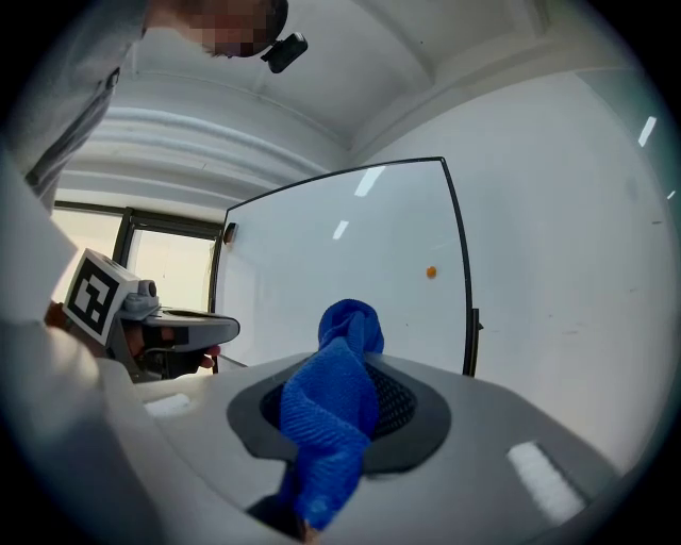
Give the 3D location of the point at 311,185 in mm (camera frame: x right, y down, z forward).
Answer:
(-150, -419, 742)

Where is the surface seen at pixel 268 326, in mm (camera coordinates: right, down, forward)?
(-330, 257, 674)

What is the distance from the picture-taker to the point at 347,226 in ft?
2.114

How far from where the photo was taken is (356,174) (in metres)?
0.683

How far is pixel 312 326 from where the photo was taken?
0.610 meters

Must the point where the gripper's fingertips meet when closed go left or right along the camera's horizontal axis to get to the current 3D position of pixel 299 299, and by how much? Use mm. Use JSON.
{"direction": "left", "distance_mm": 165}

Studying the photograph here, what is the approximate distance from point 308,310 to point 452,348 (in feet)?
1.826

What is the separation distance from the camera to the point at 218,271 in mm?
851

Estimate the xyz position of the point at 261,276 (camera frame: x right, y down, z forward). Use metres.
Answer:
(-0.385, 0.031, 0.727)

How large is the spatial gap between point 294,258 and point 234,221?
0.551 m

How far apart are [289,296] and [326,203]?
17.28 inches

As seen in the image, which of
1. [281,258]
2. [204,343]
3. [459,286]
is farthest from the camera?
[281,258]

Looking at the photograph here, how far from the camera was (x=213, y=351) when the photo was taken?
0.551 feet

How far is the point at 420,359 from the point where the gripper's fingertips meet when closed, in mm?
536

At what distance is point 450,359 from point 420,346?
0.123 meters

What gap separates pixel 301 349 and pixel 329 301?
235 millimetres

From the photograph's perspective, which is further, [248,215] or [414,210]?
[248,215]

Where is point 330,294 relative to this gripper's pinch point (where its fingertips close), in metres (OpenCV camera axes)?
(-0.035, 0.041, 0.504)

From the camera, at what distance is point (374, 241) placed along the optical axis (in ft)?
1.982

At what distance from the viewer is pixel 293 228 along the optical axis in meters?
0.719

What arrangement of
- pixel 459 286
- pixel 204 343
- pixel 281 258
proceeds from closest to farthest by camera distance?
pixel 204 343, pixel 459 286, pixel 281 258

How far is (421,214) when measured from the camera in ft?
1.896

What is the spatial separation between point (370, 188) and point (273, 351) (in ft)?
2.756

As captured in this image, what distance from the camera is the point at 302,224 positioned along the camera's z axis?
0.707 m

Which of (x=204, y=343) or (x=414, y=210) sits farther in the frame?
(x=414, y=210)

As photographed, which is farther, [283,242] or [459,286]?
[283,242]

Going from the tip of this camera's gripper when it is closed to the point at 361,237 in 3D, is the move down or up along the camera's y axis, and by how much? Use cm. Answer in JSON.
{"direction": "up", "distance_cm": 17.8}
